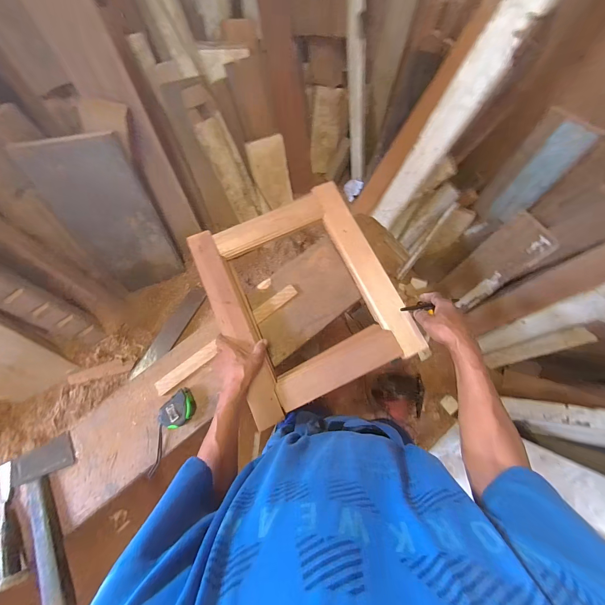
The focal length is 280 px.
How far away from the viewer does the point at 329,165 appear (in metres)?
1.584

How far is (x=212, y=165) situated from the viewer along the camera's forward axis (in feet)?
3.824

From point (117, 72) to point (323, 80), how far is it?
2.895ft

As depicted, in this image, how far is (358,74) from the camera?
1.165m

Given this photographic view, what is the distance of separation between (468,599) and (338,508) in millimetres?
109

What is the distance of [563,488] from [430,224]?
3.573 ft

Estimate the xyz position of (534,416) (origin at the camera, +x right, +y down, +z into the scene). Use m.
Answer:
(1.034, 0.507, 1.253)

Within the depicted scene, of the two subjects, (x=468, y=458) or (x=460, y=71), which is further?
(x=460, y=71)

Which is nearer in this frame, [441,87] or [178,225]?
[441,87]

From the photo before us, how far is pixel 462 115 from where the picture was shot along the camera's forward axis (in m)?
0.795

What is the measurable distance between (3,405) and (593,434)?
2197mm

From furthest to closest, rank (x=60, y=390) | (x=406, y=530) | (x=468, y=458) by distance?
(x=60, y=390) > (x=468, y=458) > (x=406, y=530)

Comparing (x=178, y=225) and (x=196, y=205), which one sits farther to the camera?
(x=196, y=205)

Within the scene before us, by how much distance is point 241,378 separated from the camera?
1.827 ft

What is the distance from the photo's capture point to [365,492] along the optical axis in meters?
0.298

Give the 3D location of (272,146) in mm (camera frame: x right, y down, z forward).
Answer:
(-125, -661, 1194)

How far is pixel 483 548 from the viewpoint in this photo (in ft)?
0.744

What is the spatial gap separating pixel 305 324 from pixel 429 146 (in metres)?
0.714

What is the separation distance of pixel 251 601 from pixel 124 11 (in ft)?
5.011

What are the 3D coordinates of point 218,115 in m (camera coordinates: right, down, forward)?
(-0.329, -0.736, 1.106)

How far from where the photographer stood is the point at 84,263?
1.086 meters

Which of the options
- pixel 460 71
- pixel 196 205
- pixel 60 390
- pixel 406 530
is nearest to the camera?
pixel 406 530

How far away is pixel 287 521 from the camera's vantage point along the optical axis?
251 millimetres
